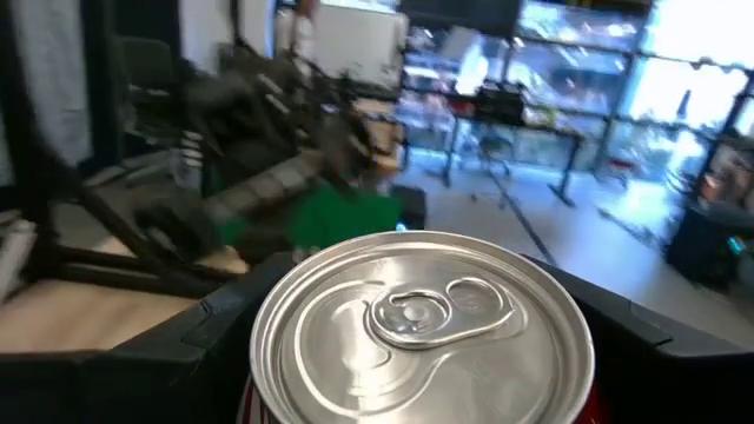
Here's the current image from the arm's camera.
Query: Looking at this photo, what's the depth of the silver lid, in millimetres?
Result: Roughly 74 mm.
